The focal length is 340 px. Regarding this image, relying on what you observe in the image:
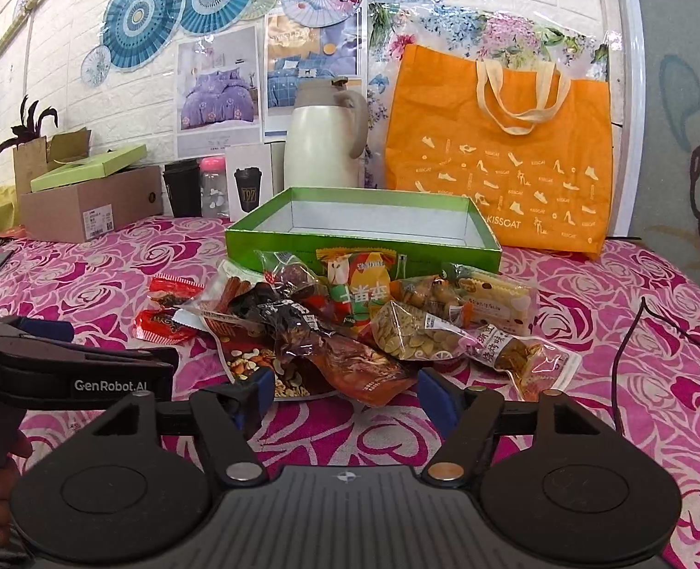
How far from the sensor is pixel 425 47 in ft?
1.492

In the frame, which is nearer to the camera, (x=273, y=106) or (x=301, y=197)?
(x=301, y=197)

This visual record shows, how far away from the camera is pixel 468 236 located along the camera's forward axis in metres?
0.461

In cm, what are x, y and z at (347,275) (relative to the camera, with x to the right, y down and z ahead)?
(-0.2, -0.8, 30.4)

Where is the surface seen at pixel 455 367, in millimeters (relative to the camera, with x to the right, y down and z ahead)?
(82, 64, 253)

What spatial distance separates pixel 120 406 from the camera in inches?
2.82

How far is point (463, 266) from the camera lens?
28.8 cm

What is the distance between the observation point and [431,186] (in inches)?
19.99

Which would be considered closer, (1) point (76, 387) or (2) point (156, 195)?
(1) point (76, 387)

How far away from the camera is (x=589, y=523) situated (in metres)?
0.034

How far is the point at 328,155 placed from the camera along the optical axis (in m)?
0.524

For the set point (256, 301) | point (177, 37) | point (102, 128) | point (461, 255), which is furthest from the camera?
point (102, 128)

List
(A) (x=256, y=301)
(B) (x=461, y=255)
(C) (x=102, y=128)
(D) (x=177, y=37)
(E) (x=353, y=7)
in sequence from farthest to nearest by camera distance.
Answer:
(C) (x=102, y=128)
(D) (x=177, y=37)
(E) (x=353, y=7)
(B) (x=461, y=255)
(A) (x=256, y=301)

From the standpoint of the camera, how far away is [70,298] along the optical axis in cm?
33.0

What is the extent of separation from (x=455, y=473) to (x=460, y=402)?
1.62 inches

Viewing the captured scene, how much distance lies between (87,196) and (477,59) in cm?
76.5

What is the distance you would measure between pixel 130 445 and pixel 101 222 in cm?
68.4

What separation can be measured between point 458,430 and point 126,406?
8.3 centimetres

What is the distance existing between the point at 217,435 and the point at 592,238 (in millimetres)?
531

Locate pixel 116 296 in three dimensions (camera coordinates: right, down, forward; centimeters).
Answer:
(-27.6, 1.3, 34.0)

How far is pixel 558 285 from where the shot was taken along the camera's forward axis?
37.4 cm

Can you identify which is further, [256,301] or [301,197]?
[301,197]

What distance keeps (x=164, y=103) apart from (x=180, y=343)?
648 mm
